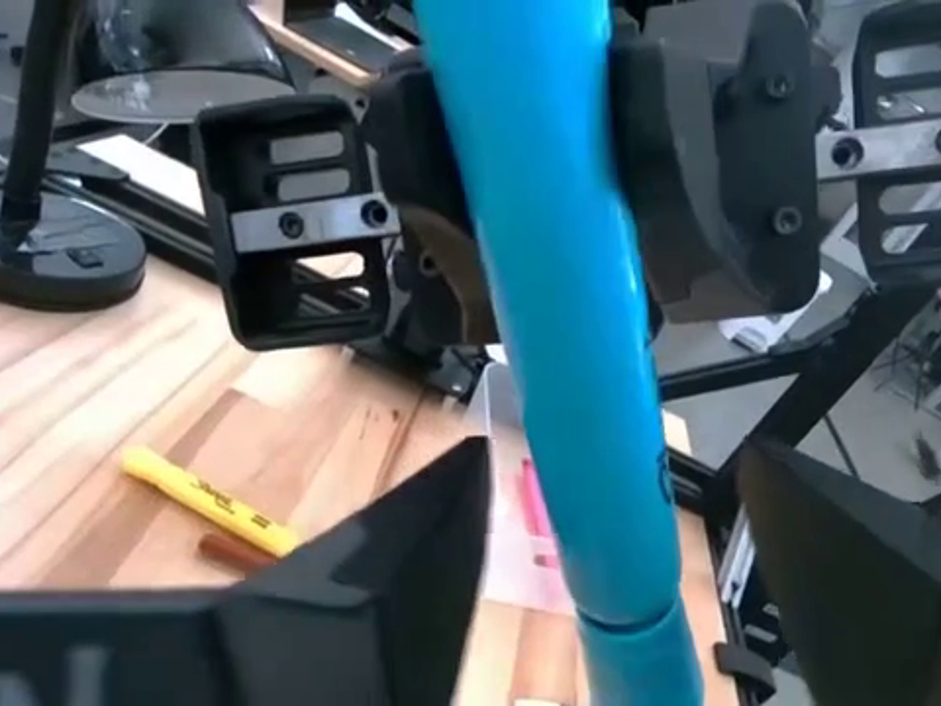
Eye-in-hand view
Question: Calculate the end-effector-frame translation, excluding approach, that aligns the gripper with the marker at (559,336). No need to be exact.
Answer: 0 inches to the left, 1 inch up

